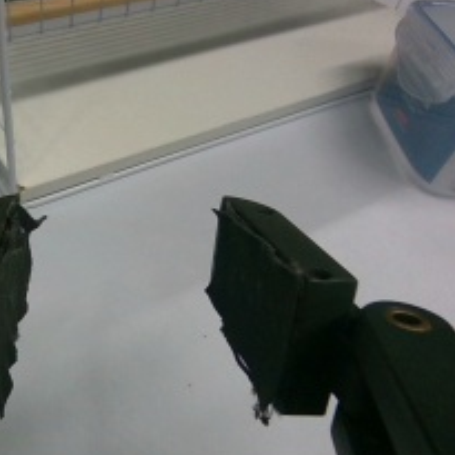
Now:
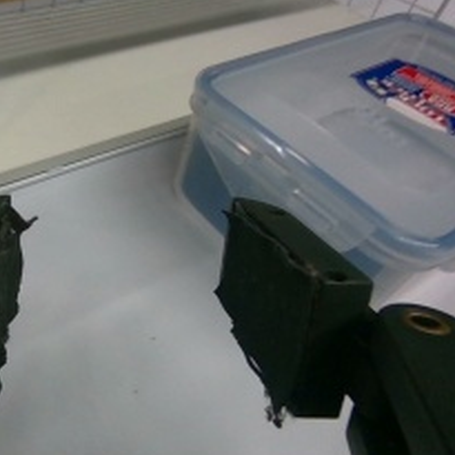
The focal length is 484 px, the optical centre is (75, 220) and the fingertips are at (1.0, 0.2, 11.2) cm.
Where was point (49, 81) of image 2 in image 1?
[100, 92]
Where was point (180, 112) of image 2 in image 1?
[227, 118]
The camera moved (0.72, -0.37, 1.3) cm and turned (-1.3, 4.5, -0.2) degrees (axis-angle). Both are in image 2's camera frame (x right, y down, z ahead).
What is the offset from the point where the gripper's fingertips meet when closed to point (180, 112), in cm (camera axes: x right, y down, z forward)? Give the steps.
In image 1: (227, 118)
Lens distortion: small
Corrected for the turn = (227, 118) rotated by (1.3, -4.5, 0.2) degrees = (187, 109)
Shift in x = 187 - 180 = 7 px, too small to triangulate
Estimated depth ≈ 29.4 cm
Right of the camera = (x - centre x) · depth / focal length = (180 - 75) · 29.4 / 484 = 6.4 cm
Down from the camera = (y - centre y) · depth / focal length = (112 - 220) · 29.4 / 484 = -6.6 cm
From the fingertips = (right, down, depth) - fingertips = (6.4, -6.6, 29.4) - (1.0, 0.2, 11.2) = (5.4, -6.8, 18.2) cm
Between the fingers? no
